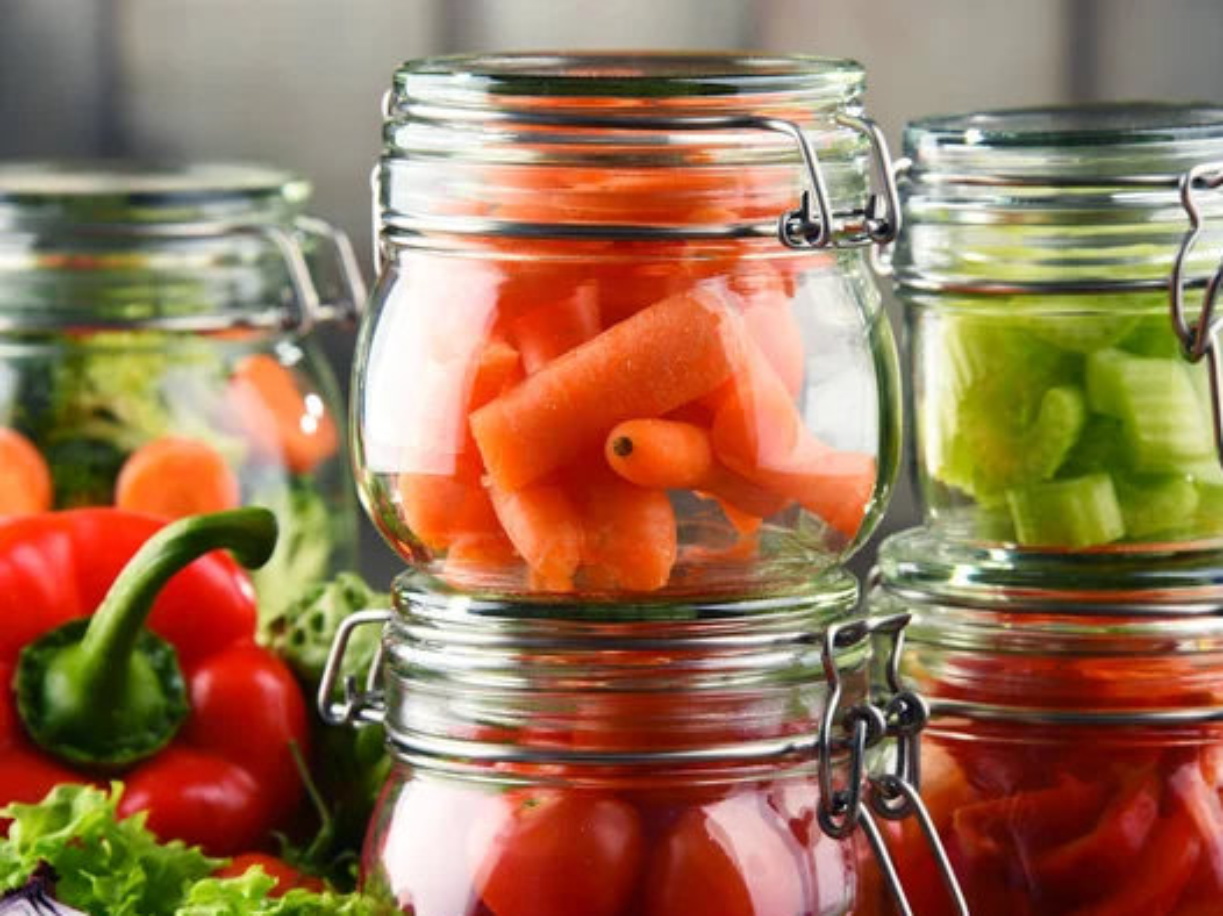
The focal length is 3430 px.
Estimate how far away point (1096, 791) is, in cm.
71.1
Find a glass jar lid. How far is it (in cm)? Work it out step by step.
Position in the image: (633, 149)
Opposite edges: (387, 145), (889, 154)
Size in the image = sqrt((889 - 387)^2 + (154 - 145)^2) = 502 px
Actual size ≈ 9.9 cm
Depth = focal length * actual size / size in the image = 3430 * 9.9 / 502 = 67.6 cm
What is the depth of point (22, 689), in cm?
80.0
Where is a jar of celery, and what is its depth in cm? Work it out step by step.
Position in the image: (1105, 326)
Opposite edges: (1096, 549), (1119, 108)
Size in the image = sqrt((1119 - 1096)^2 + (549 - 108)^2) = 442 px
Actual size ≈ 9.4 cm
Depth = focal length * actual size / size in the image = 3430 * 9.4 / 442 = 72.9 cm
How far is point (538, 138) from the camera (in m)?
0.67
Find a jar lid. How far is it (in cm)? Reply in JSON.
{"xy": [1100, 575], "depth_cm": 72.0}
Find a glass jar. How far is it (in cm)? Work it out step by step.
Position in the image: (626, 324)
Opposite edges: (566, 589), (691, 54)
Size in the image = sqrt((691 - 566)^2 + (589 - 54)^2) = 549 px
Actual size ≈ 10.7 cm
Depth = focal length * actual size / size in the image = 3430 * 10.7 / 549 = 66.9 cm
